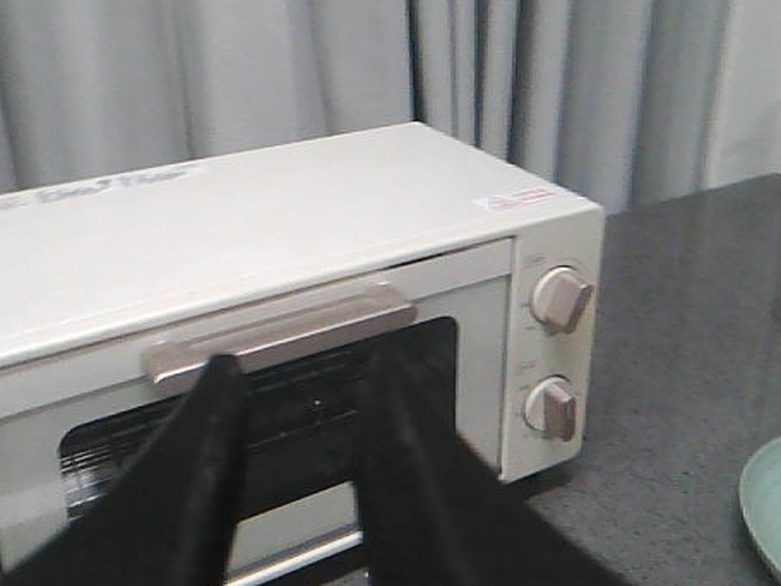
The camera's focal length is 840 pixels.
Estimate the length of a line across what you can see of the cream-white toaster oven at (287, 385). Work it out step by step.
True size: about 26.5 cm
Edges: (247, 153), (318, 558)
Size in the image = sqrt((318 - 247)^2 + (558 - 153)^2) = 411 px
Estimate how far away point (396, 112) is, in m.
0.870
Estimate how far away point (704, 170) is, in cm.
107.9
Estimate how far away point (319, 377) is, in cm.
45.0
